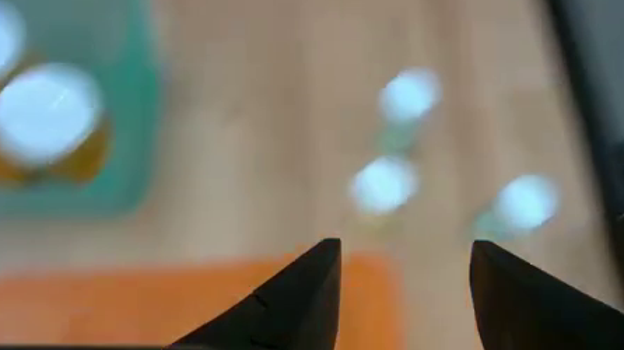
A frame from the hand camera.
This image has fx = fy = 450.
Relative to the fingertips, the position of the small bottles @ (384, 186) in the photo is higher.
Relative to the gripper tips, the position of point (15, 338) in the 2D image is lower.
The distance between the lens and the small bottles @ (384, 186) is 22.7 cm.
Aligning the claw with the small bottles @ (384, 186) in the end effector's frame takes 0.2 cm left and 2.3 cm down.
